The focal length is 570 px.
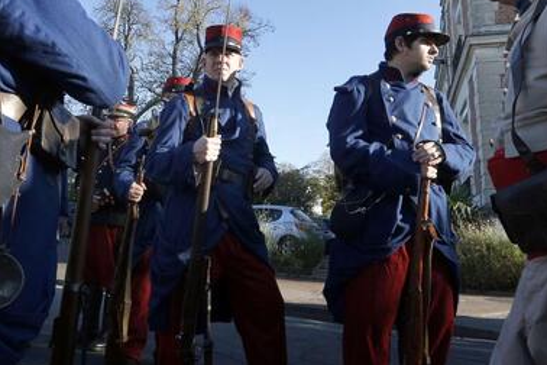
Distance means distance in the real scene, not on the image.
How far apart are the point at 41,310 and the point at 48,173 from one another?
0.42 m

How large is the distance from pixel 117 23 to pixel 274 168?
1576 millimetres

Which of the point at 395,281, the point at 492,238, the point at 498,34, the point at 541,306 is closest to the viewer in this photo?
the point at 541,306

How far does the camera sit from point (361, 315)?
2.92m

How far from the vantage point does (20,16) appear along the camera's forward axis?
1.54 m

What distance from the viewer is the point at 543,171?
1466 mm

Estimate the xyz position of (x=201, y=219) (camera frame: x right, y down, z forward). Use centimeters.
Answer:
(-37, 18, 290)

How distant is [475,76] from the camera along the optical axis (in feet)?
57.3

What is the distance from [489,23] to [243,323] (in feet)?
54.9

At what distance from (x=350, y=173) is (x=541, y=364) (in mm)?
1627

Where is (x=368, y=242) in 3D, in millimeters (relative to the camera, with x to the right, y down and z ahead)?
(471, 296, 2968)

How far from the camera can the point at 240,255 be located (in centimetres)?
322

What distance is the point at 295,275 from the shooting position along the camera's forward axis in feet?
41.2

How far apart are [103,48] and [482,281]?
9735 mm

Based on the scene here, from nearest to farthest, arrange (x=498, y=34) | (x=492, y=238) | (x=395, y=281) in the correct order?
(x=395, y=281)
(x=492, y=238)
(x=498, y=34)

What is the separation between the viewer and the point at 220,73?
3.51 metres

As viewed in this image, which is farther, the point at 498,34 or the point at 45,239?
the point at 498,34

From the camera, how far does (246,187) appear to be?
3.46 metres

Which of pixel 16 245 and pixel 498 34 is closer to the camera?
pixel 16 245

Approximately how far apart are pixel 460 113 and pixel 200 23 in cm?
1365

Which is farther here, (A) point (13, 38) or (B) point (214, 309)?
(B) point (214, 309)

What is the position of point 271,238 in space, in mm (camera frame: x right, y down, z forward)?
(-82, 1331, 14128)

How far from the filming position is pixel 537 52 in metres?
1.57
